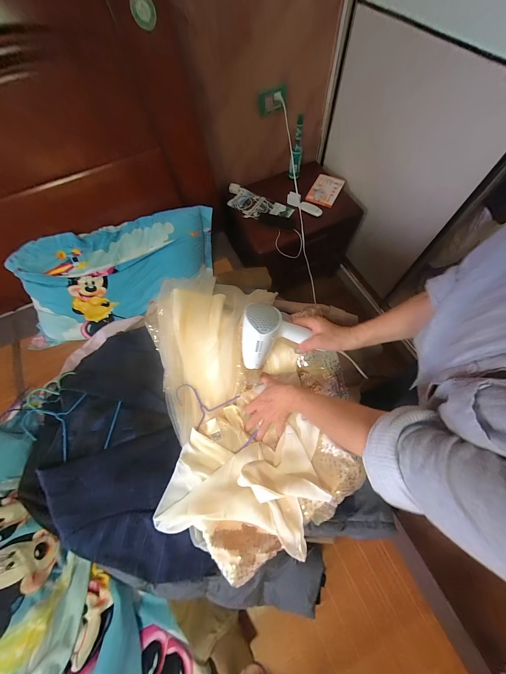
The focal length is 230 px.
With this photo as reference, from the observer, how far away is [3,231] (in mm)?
886

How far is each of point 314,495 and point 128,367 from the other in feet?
1.618

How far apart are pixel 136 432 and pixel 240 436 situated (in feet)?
0.795

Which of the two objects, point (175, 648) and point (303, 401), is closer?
point (303, 401)

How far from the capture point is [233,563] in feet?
1.301

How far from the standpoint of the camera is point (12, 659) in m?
0.400

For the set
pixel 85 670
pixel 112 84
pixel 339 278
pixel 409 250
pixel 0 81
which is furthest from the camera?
pixel 339 278

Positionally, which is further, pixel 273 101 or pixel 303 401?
pixel 273 101

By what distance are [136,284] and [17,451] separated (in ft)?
1.810

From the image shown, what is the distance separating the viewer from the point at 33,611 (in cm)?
43.1

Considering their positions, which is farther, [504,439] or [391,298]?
[391,298]

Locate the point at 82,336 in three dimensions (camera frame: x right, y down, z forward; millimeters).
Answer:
(-622, -3, 850)

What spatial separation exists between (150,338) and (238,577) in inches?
20.25

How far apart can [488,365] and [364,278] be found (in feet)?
3.889

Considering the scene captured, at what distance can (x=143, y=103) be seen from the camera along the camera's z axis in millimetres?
807

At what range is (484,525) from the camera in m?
0.155

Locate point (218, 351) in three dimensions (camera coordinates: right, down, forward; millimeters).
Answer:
(-81, 35, 543)

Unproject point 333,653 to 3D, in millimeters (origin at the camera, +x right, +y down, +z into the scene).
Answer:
(173, 677, 498)

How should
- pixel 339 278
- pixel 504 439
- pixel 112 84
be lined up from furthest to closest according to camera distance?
pixel 339 278 → pixel 112 84 → pixel 504 439

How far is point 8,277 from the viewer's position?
91.5 cm

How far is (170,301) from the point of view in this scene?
57.1 cm

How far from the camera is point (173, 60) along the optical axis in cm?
55.3

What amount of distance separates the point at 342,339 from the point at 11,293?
1.261m
